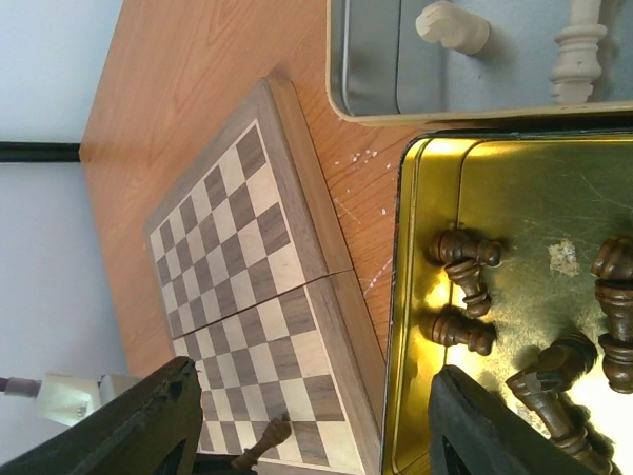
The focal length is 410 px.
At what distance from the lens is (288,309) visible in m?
0.285

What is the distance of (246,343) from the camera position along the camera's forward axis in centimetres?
33.2

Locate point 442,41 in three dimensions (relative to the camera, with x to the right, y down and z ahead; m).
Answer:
(0.054, -0.084, 0.175)

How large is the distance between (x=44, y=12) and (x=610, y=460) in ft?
2.330

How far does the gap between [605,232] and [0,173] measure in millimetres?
910

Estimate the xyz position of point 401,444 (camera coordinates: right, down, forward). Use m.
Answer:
(0.043, 0.104, 0.205)

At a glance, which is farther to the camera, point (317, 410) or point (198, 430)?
point (317, 410)

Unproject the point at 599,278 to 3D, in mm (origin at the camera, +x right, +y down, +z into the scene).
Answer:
(108, 16, 156)

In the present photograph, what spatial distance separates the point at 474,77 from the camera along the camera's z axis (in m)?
0.194

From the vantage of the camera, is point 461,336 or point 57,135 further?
point 57,135

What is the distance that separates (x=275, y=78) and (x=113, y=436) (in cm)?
26.4

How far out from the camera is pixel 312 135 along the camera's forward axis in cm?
28.5

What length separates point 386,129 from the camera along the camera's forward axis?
23.8 cm

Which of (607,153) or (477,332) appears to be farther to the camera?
(477,332)

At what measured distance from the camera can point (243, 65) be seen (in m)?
0.338

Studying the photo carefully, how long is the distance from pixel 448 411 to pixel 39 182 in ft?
2.945

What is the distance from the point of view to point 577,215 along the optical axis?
16.7cm

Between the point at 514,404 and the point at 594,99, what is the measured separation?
0.458ft

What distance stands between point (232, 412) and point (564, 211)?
0.313 meters

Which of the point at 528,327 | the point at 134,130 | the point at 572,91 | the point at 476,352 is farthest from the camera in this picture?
the point at 134,130

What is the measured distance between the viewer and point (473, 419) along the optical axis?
0.228 ft

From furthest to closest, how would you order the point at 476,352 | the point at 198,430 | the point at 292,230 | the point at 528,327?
the point at 292,230, the point at 476,352, the point at 528,327, the point at 198,430

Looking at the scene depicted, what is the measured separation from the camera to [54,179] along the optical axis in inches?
31.19
